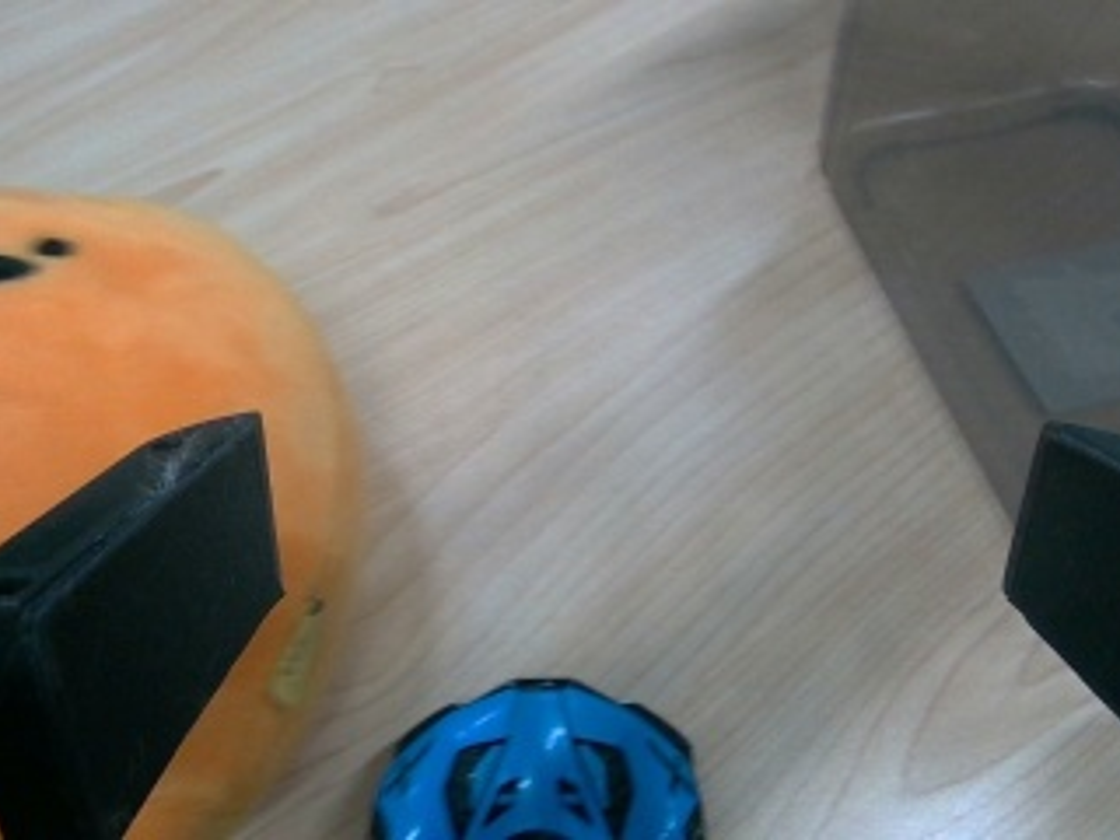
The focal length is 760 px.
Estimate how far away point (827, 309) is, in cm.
23.1
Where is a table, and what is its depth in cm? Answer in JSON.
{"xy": [617, 351], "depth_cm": 22.7}
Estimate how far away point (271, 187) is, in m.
0.264
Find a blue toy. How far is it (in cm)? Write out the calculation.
Location: (537, 768)
Endpoints: (393, 759), (691, 759)
Apparent size = 691 - 393 = 298 px
True size ~ 6.2 cm
Distance from the camera = focal length * true size / apparent size = 760 * 6.2 / 298 = 15.8 cm
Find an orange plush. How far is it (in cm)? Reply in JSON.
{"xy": [19, 435], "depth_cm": 11.4}
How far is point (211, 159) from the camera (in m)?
0.272
